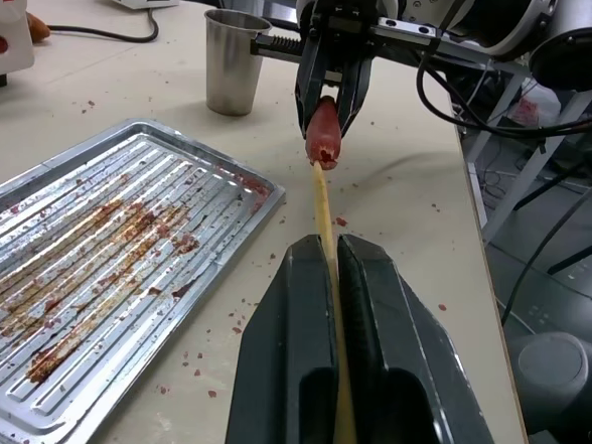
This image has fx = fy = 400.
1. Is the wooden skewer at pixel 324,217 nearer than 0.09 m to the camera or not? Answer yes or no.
No.
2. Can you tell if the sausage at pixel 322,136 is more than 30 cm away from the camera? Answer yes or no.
No.
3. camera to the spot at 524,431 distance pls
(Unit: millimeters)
~190 mm.
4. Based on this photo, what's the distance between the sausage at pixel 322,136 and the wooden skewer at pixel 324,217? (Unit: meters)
~0.062 m.
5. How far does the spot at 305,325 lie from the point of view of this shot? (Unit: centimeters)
~6.4 cm.
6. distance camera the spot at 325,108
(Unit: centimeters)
~20.5 cm.
